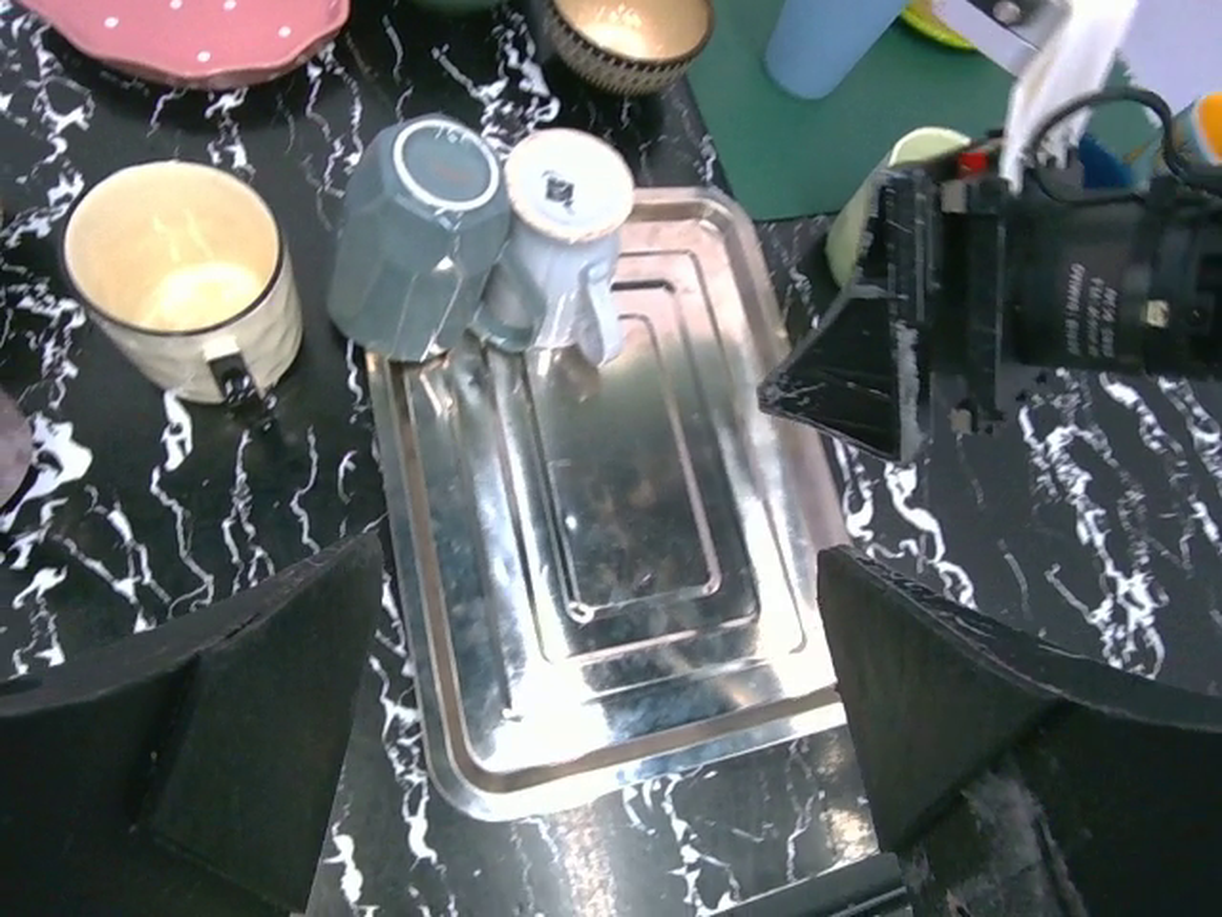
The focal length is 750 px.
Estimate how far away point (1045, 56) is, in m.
0.225
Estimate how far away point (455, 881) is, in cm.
34.8
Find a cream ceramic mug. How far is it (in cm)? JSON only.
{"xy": [182, 268], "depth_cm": 38.7}
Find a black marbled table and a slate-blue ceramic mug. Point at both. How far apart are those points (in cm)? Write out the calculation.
Black marbled table: at (287, 478), depth ≈ 38.5 cm
Slate-blue ceramic mug: at (424, 220), depth ≈ 32.3 cm
Difference across the image ≈ 14.3 cm
Depth difference = 38.5 - 32.3 = 6.2 cm
Total distance = √(difference across the image² + depth difference²) = √(14.3² + 6.2²) = 15.6 cm
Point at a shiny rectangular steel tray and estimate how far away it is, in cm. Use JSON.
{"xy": [631, 497], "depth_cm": 42.9}
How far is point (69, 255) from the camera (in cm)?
30.7
